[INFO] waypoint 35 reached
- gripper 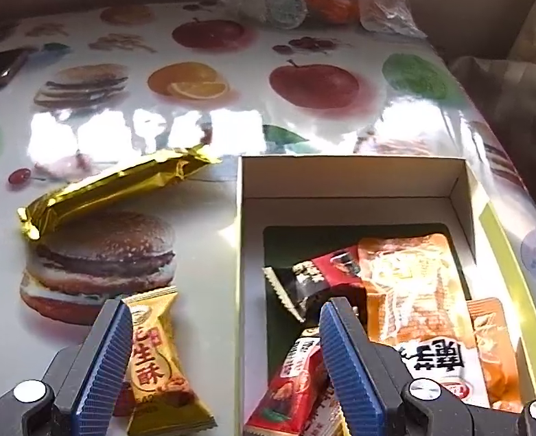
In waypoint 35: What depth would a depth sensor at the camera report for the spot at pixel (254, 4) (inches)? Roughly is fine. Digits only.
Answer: 18
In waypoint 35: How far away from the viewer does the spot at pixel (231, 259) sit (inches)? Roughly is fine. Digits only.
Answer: 9
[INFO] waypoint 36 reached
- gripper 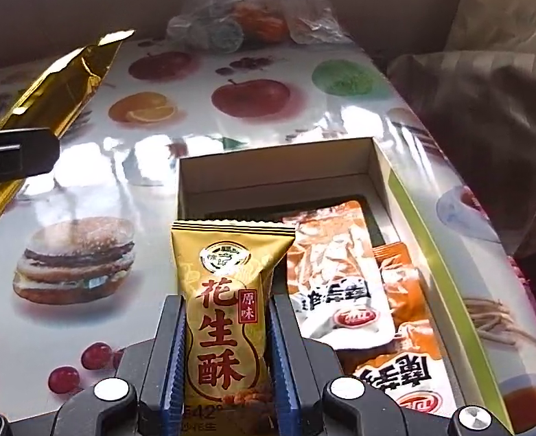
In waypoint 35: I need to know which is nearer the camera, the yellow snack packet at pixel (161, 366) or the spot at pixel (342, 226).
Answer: yellow snack packet at pixel (161, 366)
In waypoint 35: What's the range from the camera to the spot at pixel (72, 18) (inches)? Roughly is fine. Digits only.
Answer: 19
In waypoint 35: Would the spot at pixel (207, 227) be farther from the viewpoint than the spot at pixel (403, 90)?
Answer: no
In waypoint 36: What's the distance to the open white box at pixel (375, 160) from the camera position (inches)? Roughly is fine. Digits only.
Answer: 12
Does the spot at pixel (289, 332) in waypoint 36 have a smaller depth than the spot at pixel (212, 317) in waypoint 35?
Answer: yes
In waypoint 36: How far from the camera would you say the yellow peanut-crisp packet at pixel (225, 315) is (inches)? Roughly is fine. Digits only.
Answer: 4
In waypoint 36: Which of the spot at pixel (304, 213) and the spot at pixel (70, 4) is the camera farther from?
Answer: spot at pixel (70, 4)
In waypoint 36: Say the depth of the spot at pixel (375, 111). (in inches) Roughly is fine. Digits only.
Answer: 16
